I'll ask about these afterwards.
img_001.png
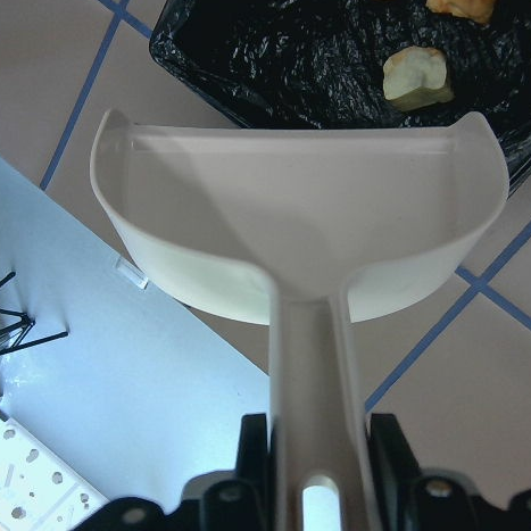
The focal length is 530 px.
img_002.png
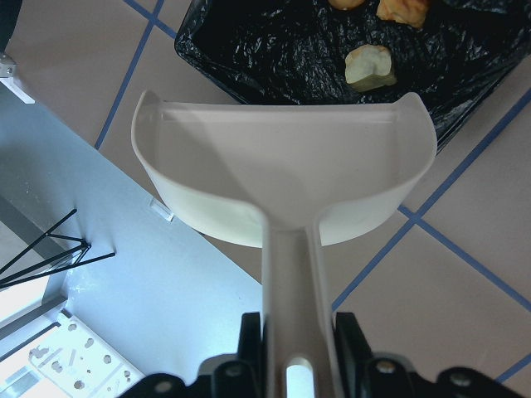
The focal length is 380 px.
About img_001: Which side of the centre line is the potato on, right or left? right
